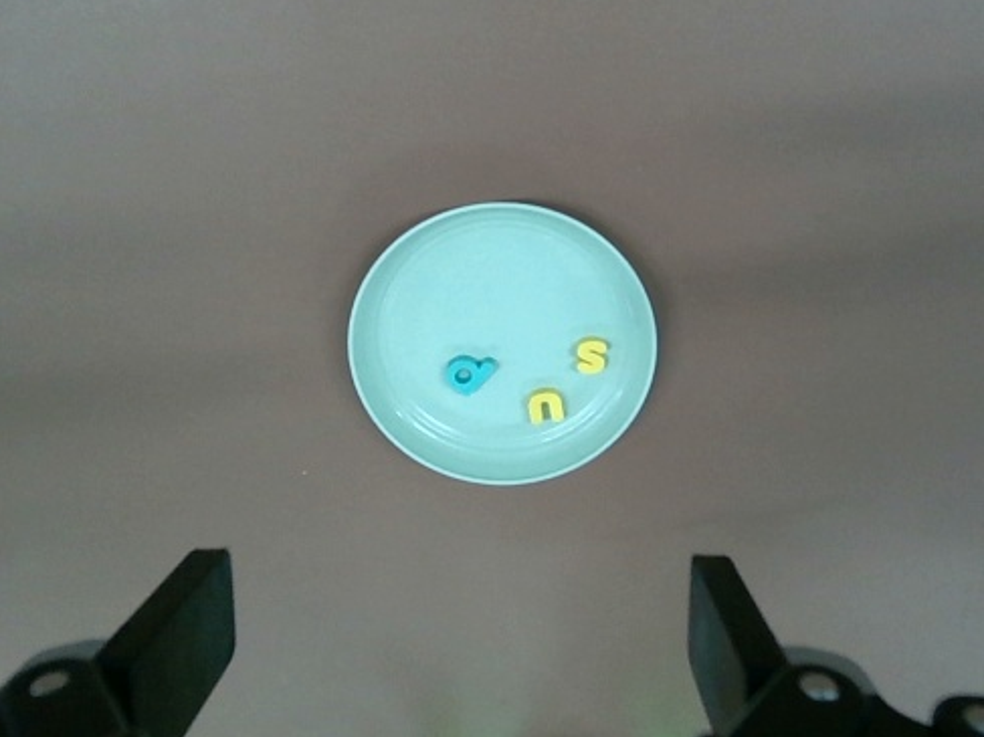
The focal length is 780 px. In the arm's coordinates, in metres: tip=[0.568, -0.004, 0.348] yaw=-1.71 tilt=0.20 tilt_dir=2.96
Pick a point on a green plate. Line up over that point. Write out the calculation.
Green plate: at (498, 295)
Going straight down, the gripper lands at: (500, 214)
Gap right in the image ~ -0.002 m
Gap up in the image ~ -0.056 m
Image right, in the arm's axes = (cos(yaw), sin(yaw)) = (cos(-1.71), sin(-1.71)) = (-0.139, -0.990)
Image up, in the arm's axes = (-sin(yaw), cos(yaw)) = (0.990, -0.139)
Move = gap right * image right + gap up * image up = -0.002 * (-0.139, -0.990) + (-0.056) * (0.990, -0.139) = (-0.055, 0.010) m
New position = tip + move = (0.568, -0.004) + (-0.055, 0.010) = (0.513, 0.006) m
Length of the move = sqrt((-0.055)**2 + 0.010**2) = 0.056 m
Lined up before the move (within 0.02 m)? 0.056 >= 0.02, so no
